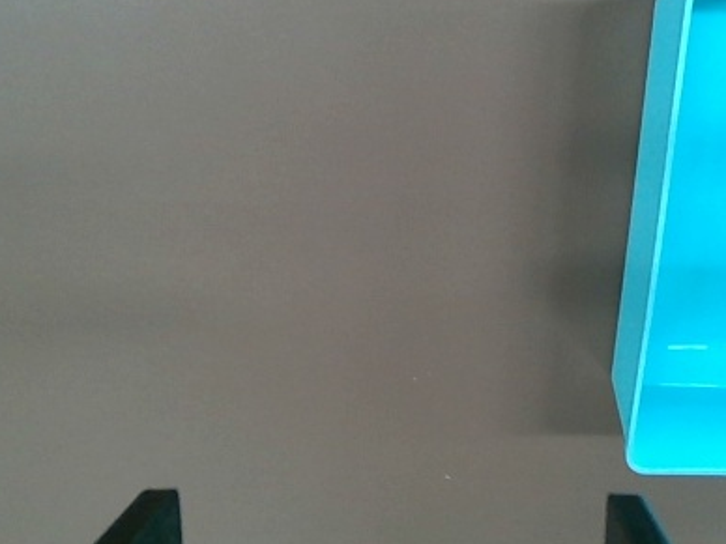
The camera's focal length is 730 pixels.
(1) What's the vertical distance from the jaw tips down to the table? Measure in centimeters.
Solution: 37.4
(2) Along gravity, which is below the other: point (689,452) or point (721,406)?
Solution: point (721,406)
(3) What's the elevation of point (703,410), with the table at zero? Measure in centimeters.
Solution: 3.3
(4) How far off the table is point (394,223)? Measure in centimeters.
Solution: 0.0
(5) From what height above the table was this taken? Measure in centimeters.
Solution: 50.8
